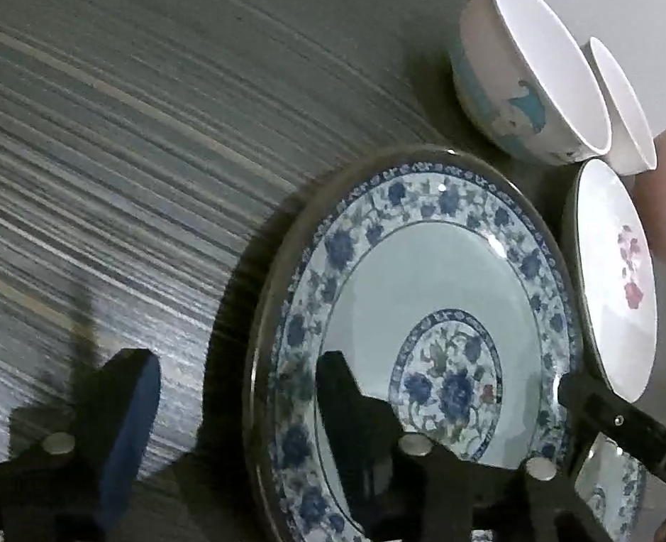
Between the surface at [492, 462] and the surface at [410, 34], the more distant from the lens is the surface at [410, 34].
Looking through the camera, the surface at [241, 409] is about 5.2 inches away.
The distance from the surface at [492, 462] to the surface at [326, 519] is 3.7 inches.
